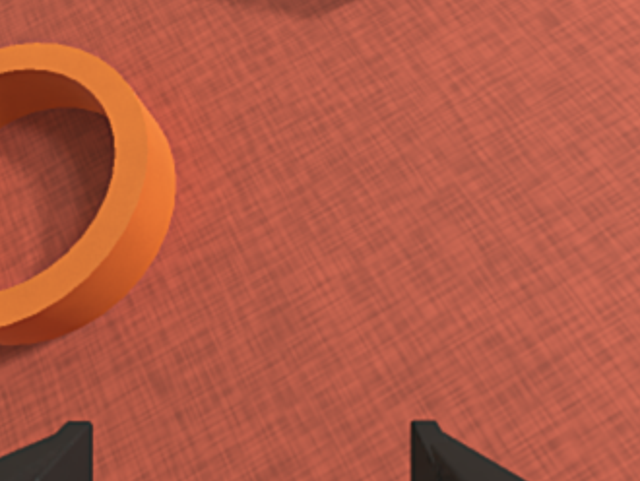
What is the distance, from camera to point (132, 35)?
0.217 meters

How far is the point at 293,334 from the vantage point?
174mm

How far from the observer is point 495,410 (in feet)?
0.529

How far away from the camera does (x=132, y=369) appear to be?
0.578ft

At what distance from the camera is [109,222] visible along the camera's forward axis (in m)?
0.166

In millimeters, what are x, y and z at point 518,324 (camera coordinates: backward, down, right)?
(-167, 23, 55)

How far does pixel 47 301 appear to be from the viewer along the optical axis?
16.0 cm

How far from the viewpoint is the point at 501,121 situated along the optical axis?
0.616ft

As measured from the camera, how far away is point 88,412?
174 millimetres

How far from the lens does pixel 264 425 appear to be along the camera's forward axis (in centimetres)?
16.7
